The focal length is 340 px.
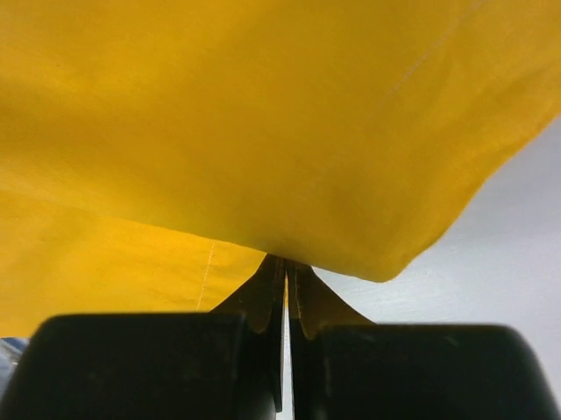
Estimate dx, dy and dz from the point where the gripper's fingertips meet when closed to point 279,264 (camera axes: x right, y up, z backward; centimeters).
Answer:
(-0.3, 0.1, 3.2)

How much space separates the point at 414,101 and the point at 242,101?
0.054 meters

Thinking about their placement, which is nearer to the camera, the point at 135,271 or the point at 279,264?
the point at 279,264

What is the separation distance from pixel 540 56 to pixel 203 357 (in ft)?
0.373

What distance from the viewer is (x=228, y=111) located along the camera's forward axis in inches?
4.36

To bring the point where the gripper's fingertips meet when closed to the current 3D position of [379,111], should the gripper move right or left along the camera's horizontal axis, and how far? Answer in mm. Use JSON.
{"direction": "right", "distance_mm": 29}

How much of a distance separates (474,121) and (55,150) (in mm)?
138

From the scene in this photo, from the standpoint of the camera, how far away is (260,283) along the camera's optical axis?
0.323ft

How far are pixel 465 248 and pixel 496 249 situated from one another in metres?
0.012

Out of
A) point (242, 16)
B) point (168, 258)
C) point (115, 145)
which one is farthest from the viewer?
point (168, 258)

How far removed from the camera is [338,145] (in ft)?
0.376

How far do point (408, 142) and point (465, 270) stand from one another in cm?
6.5

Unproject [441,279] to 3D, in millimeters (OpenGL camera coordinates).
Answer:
(67, -30, -147)

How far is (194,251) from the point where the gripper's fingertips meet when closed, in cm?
4.6

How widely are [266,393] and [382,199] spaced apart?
0.272 ft

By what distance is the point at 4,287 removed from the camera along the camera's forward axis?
17.7cm

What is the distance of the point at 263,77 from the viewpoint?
10.4 cm

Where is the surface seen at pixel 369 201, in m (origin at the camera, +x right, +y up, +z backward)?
(0.031, 0.003, -0.127)

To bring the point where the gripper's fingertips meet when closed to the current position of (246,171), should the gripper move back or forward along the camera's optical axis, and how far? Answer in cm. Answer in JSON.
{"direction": "back", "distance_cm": 3.0}

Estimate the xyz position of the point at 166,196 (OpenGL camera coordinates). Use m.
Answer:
(-0.042, 0.005, -0.121)

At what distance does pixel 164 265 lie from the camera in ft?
0.557

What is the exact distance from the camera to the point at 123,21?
0.099m

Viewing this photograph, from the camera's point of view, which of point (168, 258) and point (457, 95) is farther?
point (168, 258)

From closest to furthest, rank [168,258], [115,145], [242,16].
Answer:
[242,16], [115,145], [168,258]

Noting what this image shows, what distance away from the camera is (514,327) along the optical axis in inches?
6.18

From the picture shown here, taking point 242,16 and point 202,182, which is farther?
point 202,182

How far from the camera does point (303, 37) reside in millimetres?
96
